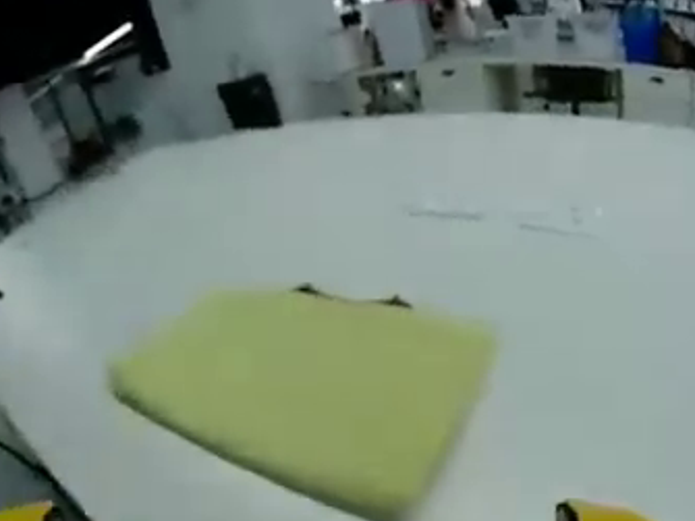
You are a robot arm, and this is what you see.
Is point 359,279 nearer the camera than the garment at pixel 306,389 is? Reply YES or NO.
NO
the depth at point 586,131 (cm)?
86.6
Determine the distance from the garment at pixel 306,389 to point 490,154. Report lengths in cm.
63.2
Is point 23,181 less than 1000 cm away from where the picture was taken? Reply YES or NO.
YES
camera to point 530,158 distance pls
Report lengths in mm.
771
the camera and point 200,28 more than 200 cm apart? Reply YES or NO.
YES
